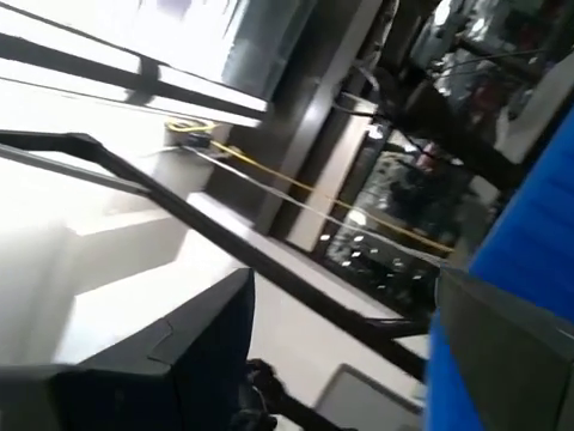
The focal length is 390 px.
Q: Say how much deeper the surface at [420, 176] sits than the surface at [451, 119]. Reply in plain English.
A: The surface at [420, 176] sits deeper in the scene than the surface at [451, 119], by 2.84 metres.
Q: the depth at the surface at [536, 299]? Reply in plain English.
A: Seen from the camera, the surface at [536, 299] lies at a depth of 0.43 metres.
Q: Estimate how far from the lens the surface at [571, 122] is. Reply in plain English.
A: Looking through the camera, the surface at [571, 122] is about 0.40 metres away.
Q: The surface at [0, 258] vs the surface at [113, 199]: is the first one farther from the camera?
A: No
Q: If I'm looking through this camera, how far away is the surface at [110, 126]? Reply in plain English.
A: The range from the camera to the surface at [110, 126] is 2.64 metres.
